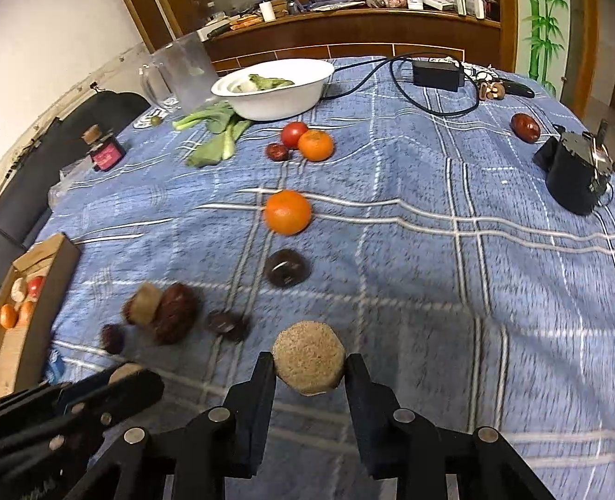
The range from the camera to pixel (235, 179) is 26.4 cm.
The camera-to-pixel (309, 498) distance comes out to 10.1 cm.
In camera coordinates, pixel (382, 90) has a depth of 33.8 cm.
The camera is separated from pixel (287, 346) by 11.0 cm.
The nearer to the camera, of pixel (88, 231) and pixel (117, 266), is pixel (117, 266).
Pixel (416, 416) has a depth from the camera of 7.0 cm.
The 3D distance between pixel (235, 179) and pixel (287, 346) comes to 19.8 cm.
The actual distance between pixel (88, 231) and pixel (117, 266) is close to 15.7 cm.
